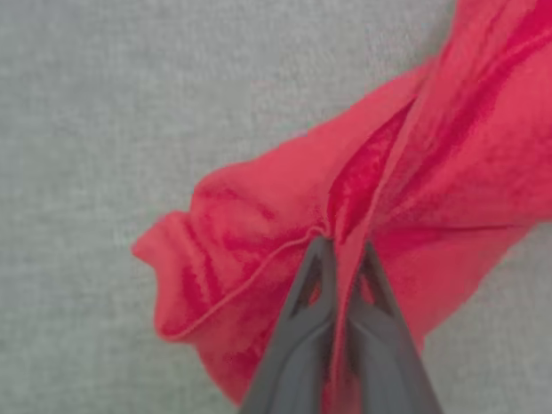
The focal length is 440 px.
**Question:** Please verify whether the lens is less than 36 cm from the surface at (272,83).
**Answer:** Yes.

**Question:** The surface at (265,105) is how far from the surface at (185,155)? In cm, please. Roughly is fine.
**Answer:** About 4 cm.

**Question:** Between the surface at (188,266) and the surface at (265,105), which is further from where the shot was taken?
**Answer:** The surface at (265,105).

